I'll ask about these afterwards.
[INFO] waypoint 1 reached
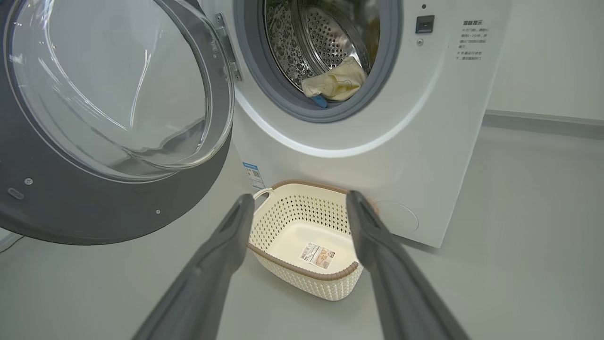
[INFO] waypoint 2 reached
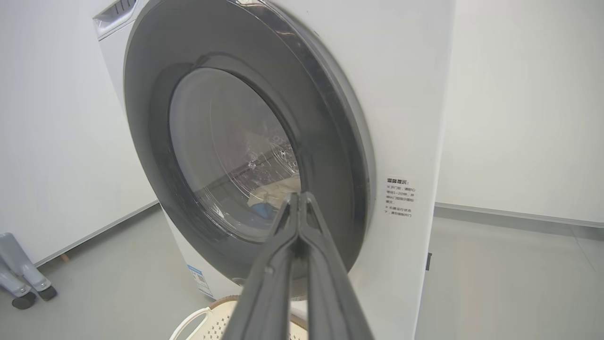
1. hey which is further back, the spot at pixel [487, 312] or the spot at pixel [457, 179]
the spot at pixel [457, 179]
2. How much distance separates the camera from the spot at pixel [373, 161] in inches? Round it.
8 inches
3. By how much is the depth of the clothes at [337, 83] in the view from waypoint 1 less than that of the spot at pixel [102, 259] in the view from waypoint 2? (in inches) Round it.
17 inches
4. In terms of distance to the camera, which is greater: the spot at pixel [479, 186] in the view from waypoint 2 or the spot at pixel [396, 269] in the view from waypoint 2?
the spot at pixel [479, 186] in the view from waypoint 2
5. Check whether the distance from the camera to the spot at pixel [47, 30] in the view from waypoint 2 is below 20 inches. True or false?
false
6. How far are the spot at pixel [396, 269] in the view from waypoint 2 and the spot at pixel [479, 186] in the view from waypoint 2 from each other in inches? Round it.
26 inches
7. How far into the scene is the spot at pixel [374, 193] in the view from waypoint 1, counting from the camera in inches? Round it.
19 inches
